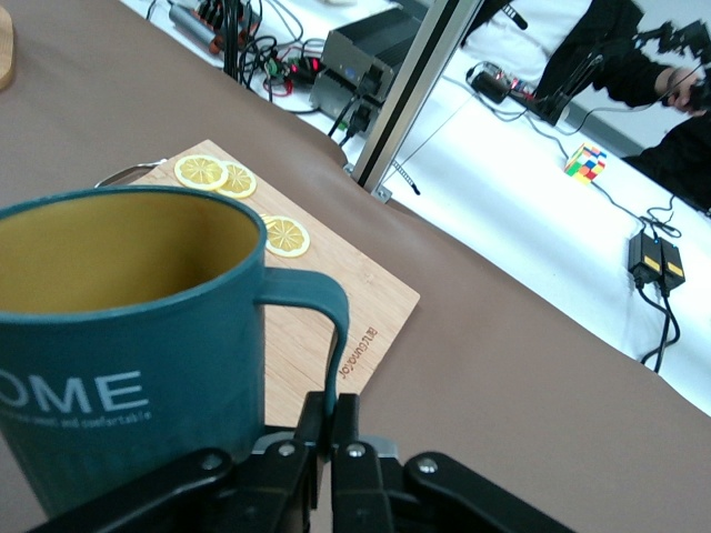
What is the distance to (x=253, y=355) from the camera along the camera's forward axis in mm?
124

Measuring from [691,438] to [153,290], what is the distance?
2.262ft

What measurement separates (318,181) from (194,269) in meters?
0.436

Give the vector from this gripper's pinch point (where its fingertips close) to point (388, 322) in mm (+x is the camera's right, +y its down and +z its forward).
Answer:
(42, -6, 308)

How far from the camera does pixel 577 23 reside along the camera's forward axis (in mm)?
1340

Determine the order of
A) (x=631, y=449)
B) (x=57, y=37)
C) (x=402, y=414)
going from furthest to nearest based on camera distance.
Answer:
1. (x=57, y=37)
2. (x=631, y=449)
3. (x=402, y=414)

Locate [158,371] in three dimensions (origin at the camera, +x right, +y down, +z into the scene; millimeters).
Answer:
(-46, 23, 99)

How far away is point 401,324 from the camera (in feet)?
1.563

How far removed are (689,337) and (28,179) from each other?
3.122ft

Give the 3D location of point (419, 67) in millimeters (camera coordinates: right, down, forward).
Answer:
(66, -222, 467)

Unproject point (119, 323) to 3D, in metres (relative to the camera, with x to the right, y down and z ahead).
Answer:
(-0.050, 0.011, 0.090)

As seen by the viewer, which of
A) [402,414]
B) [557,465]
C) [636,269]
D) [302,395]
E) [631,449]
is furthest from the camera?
[636,269]

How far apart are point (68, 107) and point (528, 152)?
0.822 m

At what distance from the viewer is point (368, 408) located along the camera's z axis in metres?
0.422

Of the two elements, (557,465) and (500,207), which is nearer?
(557,465)

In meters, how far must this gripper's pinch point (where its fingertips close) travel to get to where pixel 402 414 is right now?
0.283

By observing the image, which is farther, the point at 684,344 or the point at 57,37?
the point at 684,344

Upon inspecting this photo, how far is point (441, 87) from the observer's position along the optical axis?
3.145ft

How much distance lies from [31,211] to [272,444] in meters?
0.102

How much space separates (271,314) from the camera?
425 millimetres

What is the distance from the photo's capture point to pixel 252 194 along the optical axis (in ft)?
1.662

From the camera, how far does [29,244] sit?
0.141 m

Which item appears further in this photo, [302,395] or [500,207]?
[500,207]

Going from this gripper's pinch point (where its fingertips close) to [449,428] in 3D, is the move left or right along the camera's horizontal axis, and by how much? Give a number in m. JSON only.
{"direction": "right", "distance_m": 0.103}

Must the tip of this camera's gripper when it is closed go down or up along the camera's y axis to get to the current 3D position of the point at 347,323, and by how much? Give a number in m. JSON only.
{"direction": "up", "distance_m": 0.047}

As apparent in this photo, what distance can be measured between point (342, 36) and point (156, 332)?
2.157 ft

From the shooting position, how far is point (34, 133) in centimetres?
46.7
